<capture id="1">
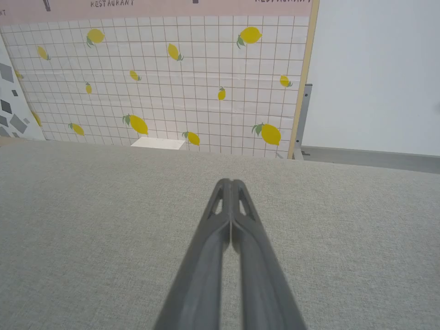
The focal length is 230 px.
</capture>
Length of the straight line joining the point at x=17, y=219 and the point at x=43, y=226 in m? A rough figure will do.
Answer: 0.05 meters.
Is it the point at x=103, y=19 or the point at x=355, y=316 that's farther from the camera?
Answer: The point at x=103, y=19.
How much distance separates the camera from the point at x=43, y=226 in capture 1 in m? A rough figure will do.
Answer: 0.28 meters.
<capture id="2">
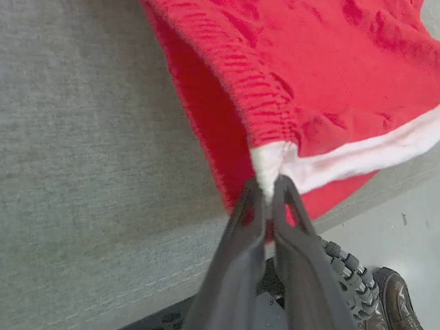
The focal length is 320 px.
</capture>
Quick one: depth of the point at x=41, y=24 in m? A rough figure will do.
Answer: 0.12 meters.
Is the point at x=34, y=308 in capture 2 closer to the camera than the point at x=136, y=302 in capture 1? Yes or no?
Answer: Yes.
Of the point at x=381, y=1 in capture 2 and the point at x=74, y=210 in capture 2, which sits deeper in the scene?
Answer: The point at x=381, y=1 in capture 2.
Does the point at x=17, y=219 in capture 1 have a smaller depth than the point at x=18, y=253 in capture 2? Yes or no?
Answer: No.
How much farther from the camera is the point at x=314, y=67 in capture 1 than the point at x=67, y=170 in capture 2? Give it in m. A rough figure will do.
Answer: 0.80 meters.
